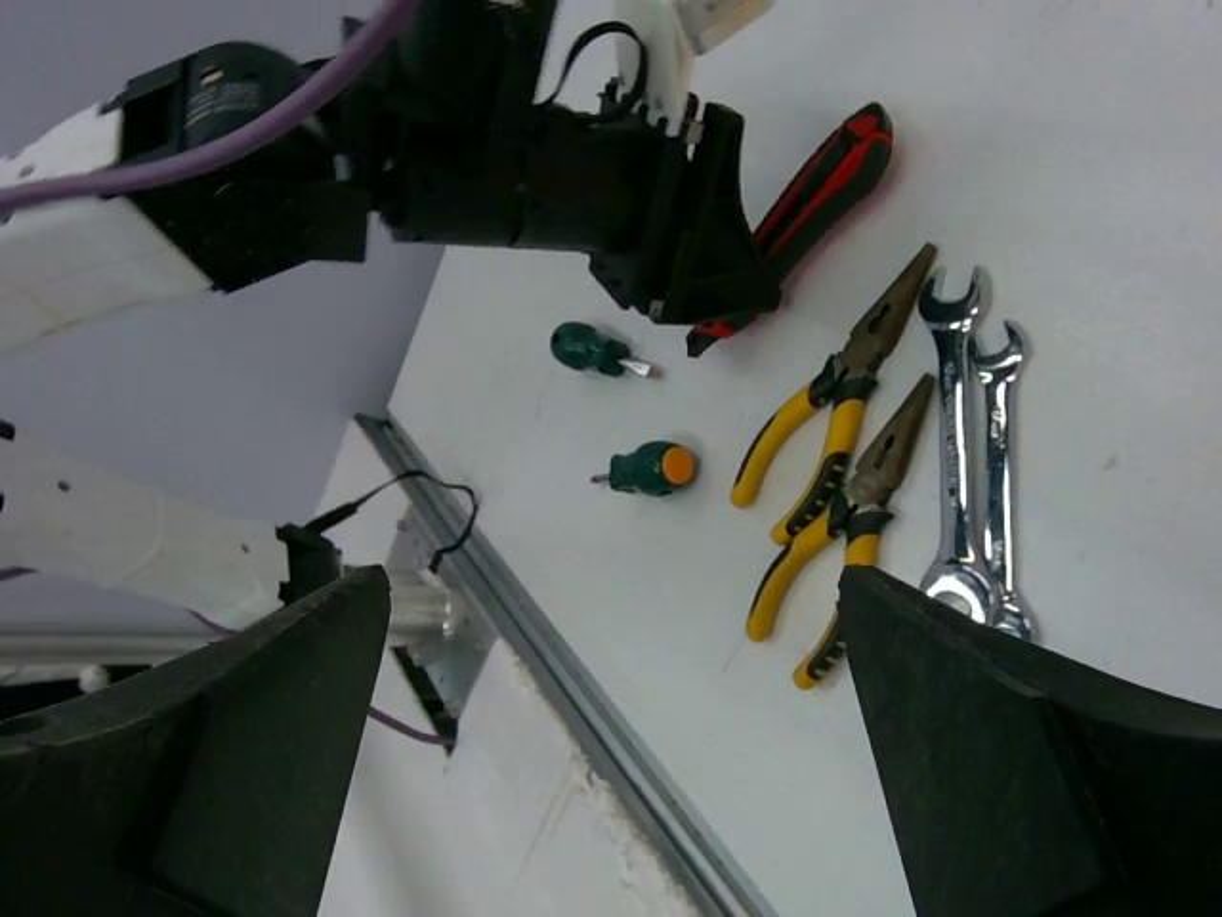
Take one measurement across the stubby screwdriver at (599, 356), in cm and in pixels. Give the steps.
Real size ≈ 6.3 cm
Opposite edges: (555, 334), (633, 373)
Size in pixels = sqrt((633 - 555)^2 + (373 - 334)^2) = 87 px
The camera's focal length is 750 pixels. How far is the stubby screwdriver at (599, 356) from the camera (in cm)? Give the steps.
Distance = focal length * real size / size in pixels = 750 * 6.3 / 87 = 54.3 cm
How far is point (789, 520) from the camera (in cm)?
38.1
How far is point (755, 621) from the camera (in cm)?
39.1
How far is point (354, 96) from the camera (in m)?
0.26
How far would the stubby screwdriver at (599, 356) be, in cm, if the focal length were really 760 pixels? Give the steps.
Distance = focal length * real size / size in pixels = 760 * 6.3 / 87 = 55.0 cm
